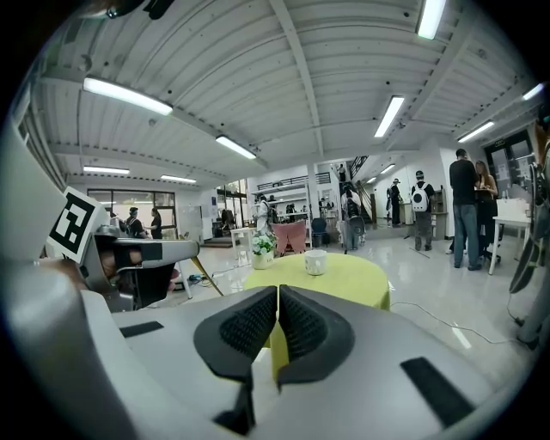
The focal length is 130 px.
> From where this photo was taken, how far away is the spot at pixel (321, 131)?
That's 280.0 cm.
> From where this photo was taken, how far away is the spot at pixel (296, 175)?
That's 555.0 cm.
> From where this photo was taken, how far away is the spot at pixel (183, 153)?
That's 288.1 cm.
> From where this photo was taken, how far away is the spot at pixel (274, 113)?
That's 212.7 cm.
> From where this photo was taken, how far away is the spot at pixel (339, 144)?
That's 341.1 cm.
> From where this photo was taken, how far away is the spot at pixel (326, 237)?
That's 382.6 cm.
